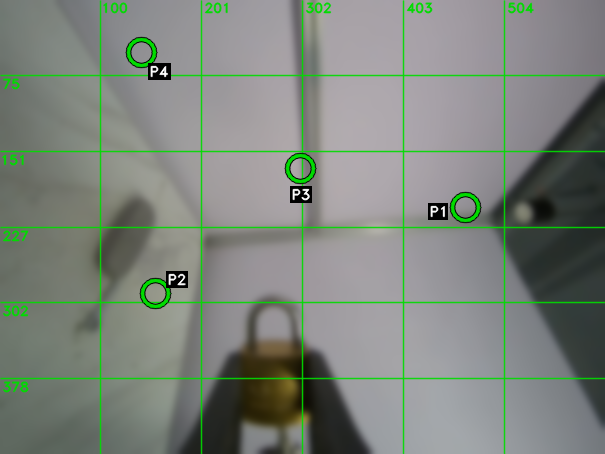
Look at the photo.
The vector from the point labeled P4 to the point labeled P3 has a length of 41cm.
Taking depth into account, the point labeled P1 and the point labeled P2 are 92cm apart.
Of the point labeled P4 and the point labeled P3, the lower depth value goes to the point labeled P4.
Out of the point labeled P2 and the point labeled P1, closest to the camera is the point labeled P2.
